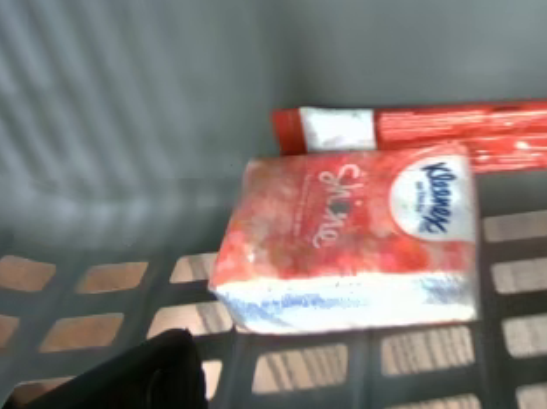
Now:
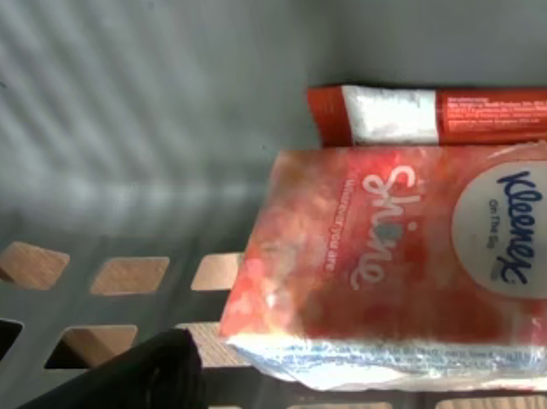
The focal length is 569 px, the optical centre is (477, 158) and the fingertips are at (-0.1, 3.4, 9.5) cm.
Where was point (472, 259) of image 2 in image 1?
[405, 220]
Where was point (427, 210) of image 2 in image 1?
[369, 191]
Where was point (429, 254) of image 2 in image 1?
[372, 219]
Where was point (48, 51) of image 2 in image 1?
[56, 87]
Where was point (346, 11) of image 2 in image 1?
[303, 51]
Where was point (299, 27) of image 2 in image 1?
[266, 65]
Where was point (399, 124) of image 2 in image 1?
[344, 136]
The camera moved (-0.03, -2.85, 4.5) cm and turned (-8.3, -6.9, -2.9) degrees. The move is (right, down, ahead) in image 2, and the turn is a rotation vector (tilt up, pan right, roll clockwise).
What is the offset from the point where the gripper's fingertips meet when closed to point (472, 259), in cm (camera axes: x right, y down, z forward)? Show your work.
In image 1: (405, 220)
Lens distortion: small
Corrected for the turn = (405, 220) rotated by (8.3, 6.9, 2.9) degrees = (473, 135)
Disparity in y = 135 − 259 = -124 px
Pixels from centre = 135 − 158 = -23 px
Depth = (focal length × move down − pixels from centre × move ahead) ÷ disparity = (569 × (-2.85) − (-23) × 4.5) ÷ (-124) = (-1621.65 − (-103.5)) ÷ (-124) = -1518.15 ÷ (-124) = 12.2 cm
Right of the camera = (x − centre x) × depth ÷ focal length = (472 − 477) × 12.2 ÷ 569 = -0.1 cm
Down from the camera = (y − centre y) × depth ÷ focal length = (259 − 158) × 12.2 ÷ 569 = 2.2 cm
From the fingertips = (right, down, depth) − fingertips = (-0.1, 2.2, 12.2) − (-0.1, 3.4, 9.5) = (0.0, -1.2, 2.7) cm
Is that point where the fingertips would close? no
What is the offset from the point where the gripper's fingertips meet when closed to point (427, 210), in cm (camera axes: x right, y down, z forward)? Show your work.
In image 1: (369, 191)
Lens distortion: small
Corrected for the turn = (369, 191) rotated by (8.3, 6.9, 2.9) degrees = (439, 105)
Disparity in y = 105 − 210 = -105 px
Pixels from centre = 105 − 158 = -53 px
Depth = (focal length × move down − pixels from centre × move ahead) ÷ disparity = (569 × (-2.85) − (-53) × 4.5) ÷ (-105) = (-1621.65 − (-238.5)) ÷ (-105) = -1383.15 ÷ (-105) = 13.2 cm
Right of the camera = (x − centre x) × depth ÷ focal length = (427 − 477) × 13.2 ÷ 569 = -1.2 cm
Down from the camera = (y − centre y) × depth ÷ focal length = (210 − 158) × 13.2 ÷ 569 = 1.2 cm
From the fingertips = (right, down, depth) − fingertips = (-1.2, 1.2, 13.2) − (-0.1, 3.4, 9.5) = (-1.1, -2.2, 3.7) cm
Is that point where the fingertips would close? no
